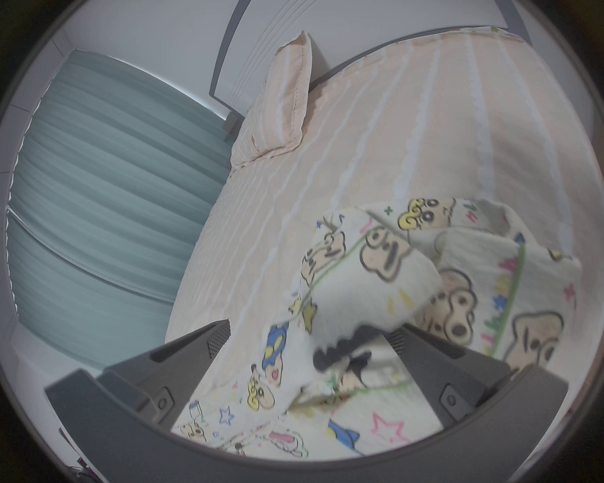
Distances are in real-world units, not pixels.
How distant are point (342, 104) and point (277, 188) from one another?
0.248 metres

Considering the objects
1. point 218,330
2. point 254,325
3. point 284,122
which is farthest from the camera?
point 284,122

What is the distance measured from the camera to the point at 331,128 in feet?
0.935

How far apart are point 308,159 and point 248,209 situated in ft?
0.711

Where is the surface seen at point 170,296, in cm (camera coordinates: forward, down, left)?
(128.0, 52.9, 128.5)

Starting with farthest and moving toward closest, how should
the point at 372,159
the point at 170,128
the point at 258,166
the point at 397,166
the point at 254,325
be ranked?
the point at 170,128 → the point at 258,166 → the point at 254,325 → the point at 372,159 → the point at 397,166

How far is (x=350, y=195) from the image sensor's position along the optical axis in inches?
7.39

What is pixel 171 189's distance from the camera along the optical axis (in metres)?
1.093

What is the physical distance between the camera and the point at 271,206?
330 millimetres

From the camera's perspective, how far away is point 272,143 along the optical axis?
0.426 metres

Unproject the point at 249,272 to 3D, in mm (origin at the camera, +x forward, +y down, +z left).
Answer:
(294, 57, 98)

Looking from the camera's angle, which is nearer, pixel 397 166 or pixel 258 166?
pixel 397 166

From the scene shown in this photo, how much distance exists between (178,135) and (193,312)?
1403mm

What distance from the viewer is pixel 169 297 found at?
1273mm

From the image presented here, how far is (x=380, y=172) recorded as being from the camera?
0.167 meters

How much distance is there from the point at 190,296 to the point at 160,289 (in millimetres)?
1041

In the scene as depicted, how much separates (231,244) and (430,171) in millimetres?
444

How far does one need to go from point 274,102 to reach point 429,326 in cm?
55.8

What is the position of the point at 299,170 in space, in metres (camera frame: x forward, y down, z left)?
(0.300, -0.138, 0.004)

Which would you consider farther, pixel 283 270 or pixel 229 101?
pixel 229 101

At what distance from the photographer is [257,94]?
68.0cm

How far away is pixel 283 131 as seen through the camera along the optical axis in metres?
0.383

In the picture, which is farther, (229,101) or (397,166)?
(229,101)
